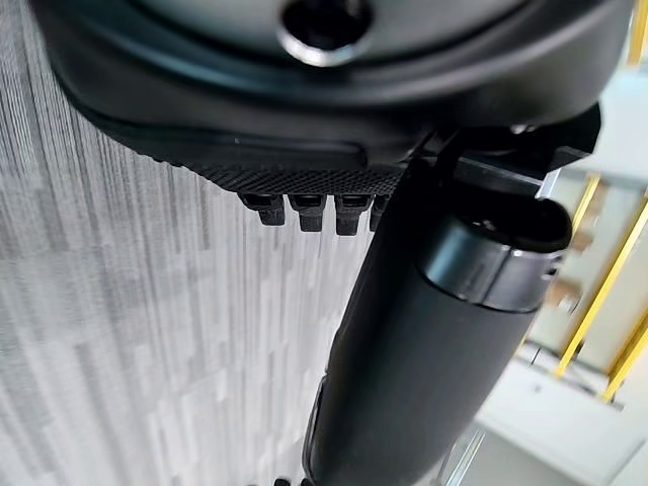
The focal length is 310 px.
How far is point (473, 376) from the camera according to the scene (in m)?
0.072

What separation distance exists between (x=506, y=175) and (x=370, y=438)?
77mm

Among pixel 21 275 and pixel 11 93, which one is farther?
pixel 21 275

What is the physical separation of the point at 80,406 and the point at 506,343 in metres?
0.871

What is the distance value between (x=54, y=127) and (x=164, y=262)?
307mm

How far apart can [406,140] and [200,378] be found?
994mm

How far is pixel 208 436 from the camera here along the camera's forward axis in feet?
3.287

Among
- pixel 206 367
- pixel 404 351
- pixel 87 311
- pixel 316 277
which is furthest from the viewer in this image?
pixel 316 277

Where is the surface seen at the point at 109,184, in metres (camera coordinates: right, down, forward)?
(-0.412, -0.130, 0.550)

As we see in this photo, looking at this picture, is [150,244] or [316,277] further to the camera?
[316,277]

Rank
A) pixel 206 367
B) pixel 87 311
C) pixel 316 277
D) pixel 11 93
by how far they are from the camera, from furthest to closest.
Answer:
pixel 316 277 → pixel 206 367 → pixel 87 311 → pixel 11 93

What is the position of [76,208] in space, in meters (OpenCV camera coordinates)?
(-0.451, -0.085, 0.525)

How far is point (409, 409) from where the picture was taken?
0.258 feet

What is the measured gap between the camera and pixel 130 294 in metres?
0.648

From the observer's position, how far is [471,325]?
66 millimetres

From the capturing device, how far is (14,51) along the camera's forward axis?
0.402 metres

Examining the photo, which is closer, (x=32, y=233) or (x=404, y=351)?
(x=404, y=351)

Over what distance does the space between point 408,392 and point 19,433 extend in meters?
0.844

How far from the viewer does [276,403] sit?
1260 millimetres

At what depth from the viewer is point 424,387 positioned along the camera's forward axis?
7.5cm

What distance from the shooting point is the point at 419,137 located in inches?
2.42

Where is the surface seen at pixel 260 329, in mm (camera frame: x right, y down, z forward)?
(-260, 241, 1017)

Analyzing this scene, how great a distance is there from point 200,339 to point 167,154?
34.59 inches
